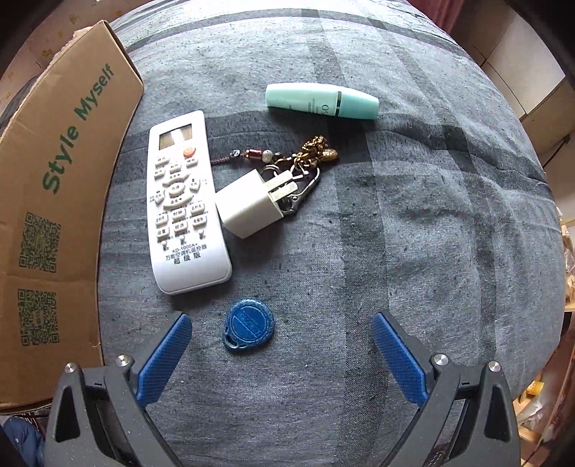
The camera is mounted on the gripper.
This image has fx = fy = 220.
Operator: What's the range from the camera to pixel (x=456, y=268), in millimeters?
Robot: About 119 mm.
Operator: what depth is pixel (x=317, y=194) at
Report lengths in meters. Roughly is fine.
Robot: About 0.14 m.
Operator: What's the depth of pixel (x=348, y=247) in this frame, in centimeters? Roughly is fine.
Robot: About 13 cm.
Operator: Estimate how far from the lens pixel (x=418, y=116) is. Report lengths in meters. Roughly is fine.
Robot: About 0.14 m.
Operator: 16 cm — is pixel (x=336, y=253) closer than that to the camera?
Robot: Yes.
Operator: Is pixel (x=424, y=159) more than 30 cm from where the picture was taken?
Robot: No.
